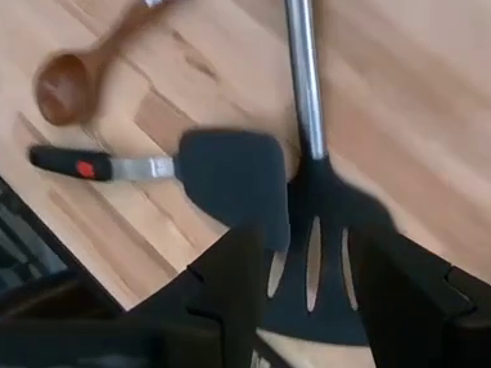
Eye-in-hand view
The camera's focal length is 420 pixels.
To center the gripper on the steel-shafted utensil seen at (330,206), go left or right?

Right, I think.

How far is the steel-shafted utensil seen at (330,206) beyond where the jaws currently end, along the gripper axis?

Roughly 14.5 cm ahead of the tips.

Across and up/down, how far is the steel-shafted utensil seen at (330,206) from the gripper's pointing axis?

Move the gripper 2.8 cm to the right and 6.9 cm down.

